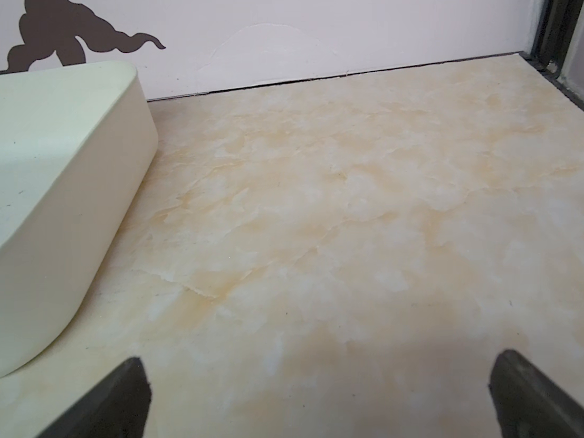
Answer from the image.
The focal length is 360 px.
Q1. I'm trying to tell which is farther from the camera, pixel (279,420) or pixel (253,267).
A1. pixel (253,267)

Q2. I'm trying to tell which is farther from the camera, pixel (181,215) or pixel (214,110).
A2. pixel (214,110)

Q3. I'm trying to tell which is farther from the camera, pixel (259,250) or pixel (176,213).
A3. pixel (176,213)

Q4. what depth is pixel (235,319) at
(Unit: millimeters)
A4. 227

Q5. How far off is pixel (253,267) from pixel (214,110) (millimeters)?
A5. 222

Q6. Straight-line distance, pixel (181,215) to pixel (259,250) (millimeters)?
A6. 80

